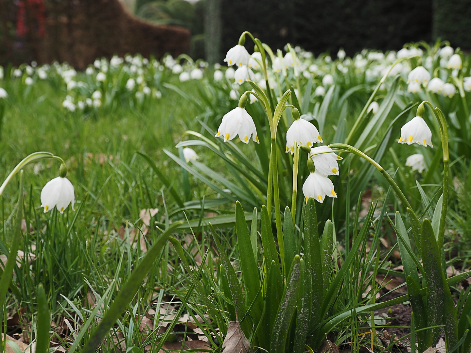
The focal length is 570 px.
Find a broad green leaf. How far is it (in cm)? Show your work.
Pixel: (433, 282)
Opposite edges: (426, 218), (435, 342)
Span in the image = sqrt((435 - 426)**2 + (342 - 218)**2) = 124 px
Physical span ~ 7.3 cm
Distance from the camera = focal length * physical span / span in the image = 570 * 7.3 / 124 = 33.6 cm
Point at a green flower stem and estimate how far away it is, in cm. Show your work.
Pixel: (446, 170)
Opposite edges: (437, 108), (440, 250)
Span in the image = sqrt((440 - 437)**2 + (250 - 108)**2) = 142 px
Physical span ~ 8.3 cm
Distance from the camera = focal length * physical span / span in the image = 570 * 8.3 / 142 = 33.3 cm
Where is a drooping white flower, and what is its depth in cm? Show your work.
Pixel: (237, 126)
Opposite edges: (221, 123), (256, 129)
Span in the image = sqrt((256 - 221)**2 + (129 - 123)**2) = 36 px
Physical span ~ 2.1 cm
Distance from the camera = focal length * physical span / span in the image = 570 * 2.1 / 36 = 33.2 cm
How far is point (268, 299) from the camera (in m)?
0.35
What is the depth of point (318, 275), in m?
0.34
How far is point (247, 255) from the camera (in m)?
0.35
